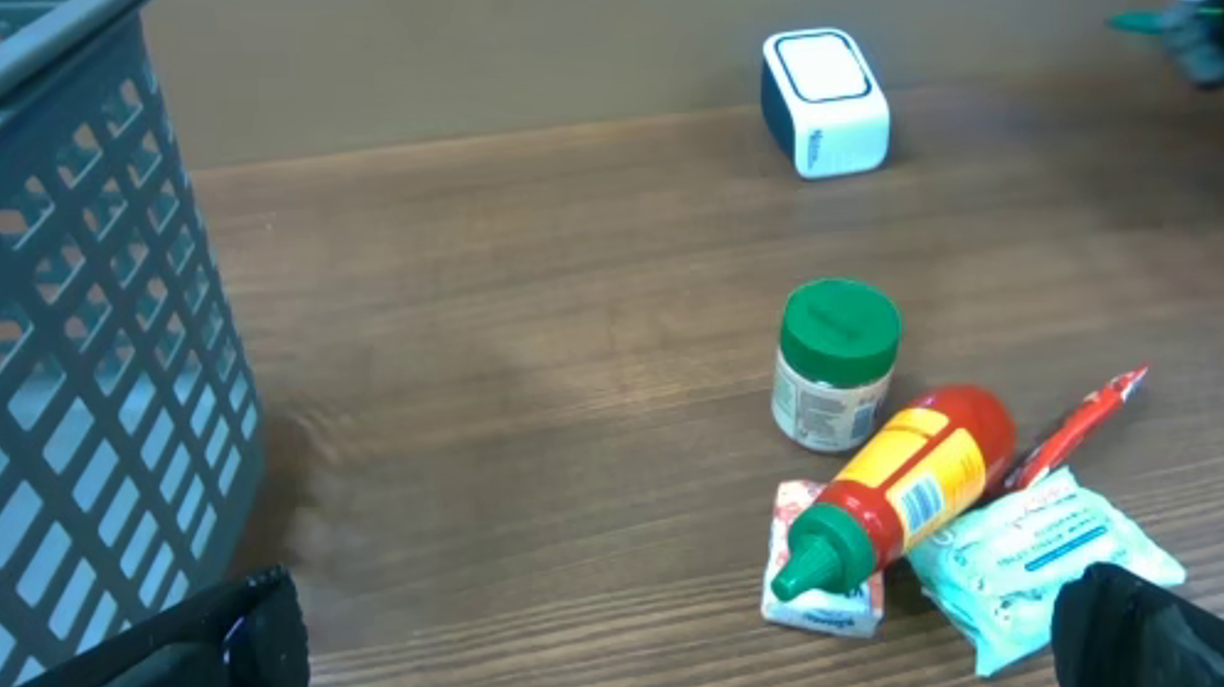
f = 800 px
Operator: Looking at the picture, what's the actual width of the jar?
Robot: 2.4 inches
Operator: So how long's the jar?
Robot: 3.9 inches
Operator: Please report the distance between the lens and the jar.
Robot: 17.2 inches
